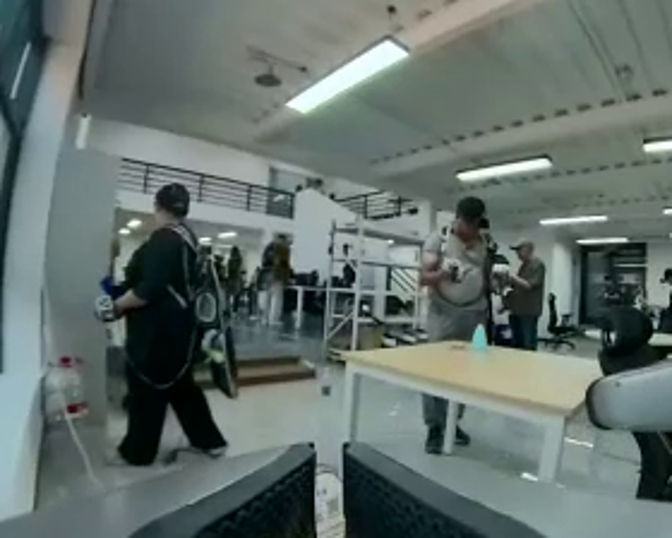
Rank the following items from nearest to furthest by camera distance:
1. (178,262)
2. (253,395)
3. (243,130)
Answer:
(178,262), (253,395), (243,130)

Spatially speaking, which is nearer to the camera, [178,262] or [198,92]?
[178,262]

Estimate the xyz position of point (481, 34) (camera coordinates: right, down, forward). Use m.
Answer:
(1.017, -1.640, 2.186)

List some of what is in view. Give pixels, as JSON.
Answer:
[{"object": "card stand", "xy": [322, 515]}]

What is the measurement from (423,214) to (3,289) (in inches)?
183.44

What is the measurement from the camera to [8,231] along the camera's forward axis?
1730mm

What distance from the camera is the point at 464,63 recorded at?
2.552 meters

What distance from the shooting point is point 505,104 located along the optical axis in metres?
3.062

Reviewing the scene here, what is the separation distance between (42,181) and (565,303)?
612.4 centimetres

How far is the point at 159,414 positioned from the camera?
1719 mm

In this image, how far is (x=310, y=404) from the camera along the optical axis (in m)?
3.023

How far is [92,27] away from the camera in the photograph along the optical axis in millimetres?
1914

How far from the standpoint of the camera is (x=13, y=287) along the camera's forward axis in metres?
1.739

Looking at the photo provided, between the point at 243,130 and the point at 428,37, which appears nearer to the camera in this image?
the point at 428,37

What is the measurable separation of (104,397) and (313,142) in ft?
11.575

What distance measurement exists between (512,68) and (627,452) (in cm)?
302.6

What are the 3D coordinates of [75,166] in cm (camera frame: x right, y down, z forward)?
(-167.9, -66.2, 200.2)

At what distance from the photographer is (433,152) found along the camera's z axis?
4.272 metres
